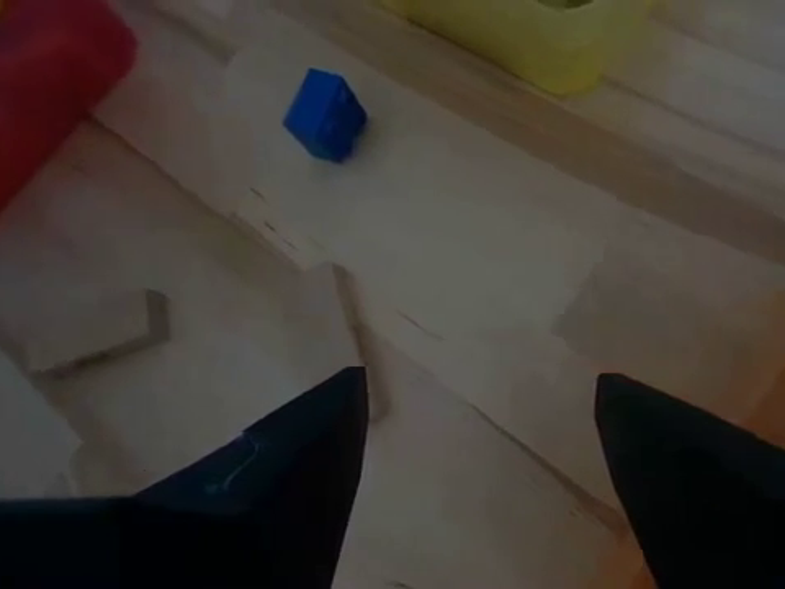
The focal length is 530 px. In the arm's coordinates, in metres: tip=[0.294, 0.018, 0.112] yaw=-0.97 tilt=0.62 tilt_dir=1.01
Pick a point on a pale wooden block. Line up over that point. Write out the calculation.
Pale wooden block: at (108, 328)
Where the gripper would land: (542, 397)
Gap right in the picture ≈ -0.217 m
Gap up in the picture ≈ 0.035 m
Picture right, in the arm's axes = (cos(yaw), sin(yaw)) = (cos(-0.97), sin(-0.97)) = (0.565, -0.825)
Picture up, in the arm's axes = (-sin(yaw), cos(yaw)) = (0.825, 0.565)
Move = gap right × picture right + gap up × picture up = -0.217 × (0.565, -0.825) + 0.035 × (0.825, 0.565) = (-0.094, 0.199) m
New position = tip + move = (0.294, 0.018) + (-0.094, 0.199) = (0.200, 0.217) m
Length of the move = √((-0.094)² + 0.199²) = 0.220 m
Lined up before the move (within 0.02 m)? 0.220 ≥ 0.02, so no
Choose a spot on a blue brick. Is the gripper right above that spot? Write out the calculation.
Blue brick: at (326, 120)
Where the gripper would land: (542, 397)
Gap right in the picture ≈ -0.094 m
Gap up in the picture ≈ 0.129 m
Picture right, in the arm's axes = (cos(yaw), sin(yaw)) = (cos(-0.97), sin(-0.97)) = (0.565, -0.825)
Picture up, in the arm's axes = (-sin(yaw), cos(yaw)) = (0.825, 0.565)
Move = gap right × picture right + gap up × picture up = -0.094 × (0.565, -0.825) + 0.129 × (0.825, 0.565) = (0.053, 0.150) m
New position = tip + move = (0.294, 0.018) + (0.053, 0.150) = (0.347, 0.168) m
Length of the move = √(0.053² + 0.150²) = 0.159 m
Lined up (within 0.02 m)? 0.159 ≥ 0.02, so no
